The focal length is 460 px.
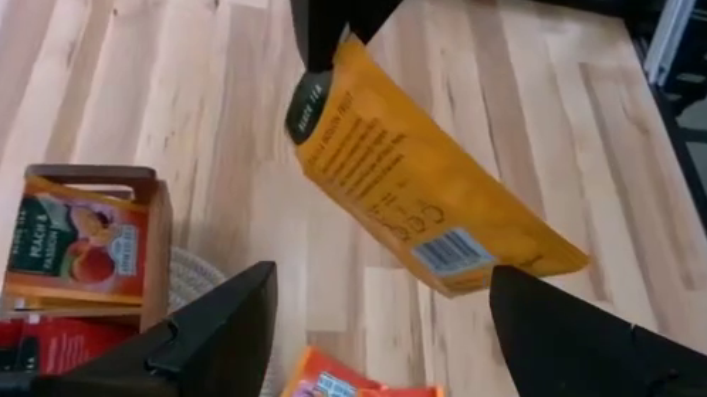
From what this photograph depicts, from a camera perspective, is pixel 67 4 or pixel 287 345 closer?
pixel 287 345

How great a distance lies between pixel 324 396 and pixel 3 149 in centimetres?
28.8

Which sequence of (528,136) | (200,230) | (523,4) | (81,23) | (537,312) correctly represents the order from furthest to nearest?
(523,4), (528,136), (81,23), (200,230), (537,312)

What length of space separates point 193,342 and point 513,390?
334 mm

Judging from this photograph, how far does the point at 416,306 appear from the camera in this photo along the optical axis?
1.158 feet

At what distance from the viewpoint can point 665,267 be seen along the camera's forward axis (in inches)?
16.87

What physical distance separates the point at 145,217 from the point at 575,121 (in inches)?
16.82

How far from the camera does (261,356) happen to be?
0.092 meters

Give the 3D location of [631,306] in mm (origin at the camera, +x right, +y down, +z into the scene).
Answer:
(244, 96, 400)

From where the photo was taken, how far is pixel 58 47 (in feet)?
1.237

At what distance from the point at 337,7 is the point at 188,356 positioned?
70 millimetres

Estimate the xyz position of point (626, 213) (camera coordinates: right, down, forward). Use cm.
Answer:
(26.7, 1.5, 44.7)

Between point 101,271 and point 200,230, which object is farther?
point 200,230

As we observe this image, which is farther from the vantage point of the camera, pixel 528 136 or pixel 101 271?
pixel 528 136

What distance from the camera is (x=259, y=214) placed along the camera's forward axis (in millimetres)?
356

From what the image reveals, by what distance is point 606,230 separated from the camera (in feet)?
1.416

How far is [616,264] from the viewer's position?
1.367 feet

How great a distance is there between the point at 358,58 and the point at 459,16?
46.7 centimetres

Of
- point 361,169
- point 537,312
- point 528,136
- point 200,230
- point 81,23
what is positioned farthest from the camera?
point 528,136

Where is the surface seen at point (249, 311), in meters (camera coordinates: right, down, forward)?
(-0.019, 0.020, 0.082)

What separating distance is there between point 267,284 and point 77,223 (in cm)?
22.1

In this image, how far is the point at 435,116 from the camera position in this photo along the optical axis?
44.3 centimetres

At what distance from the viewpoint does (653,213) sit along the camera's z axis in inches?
17.93
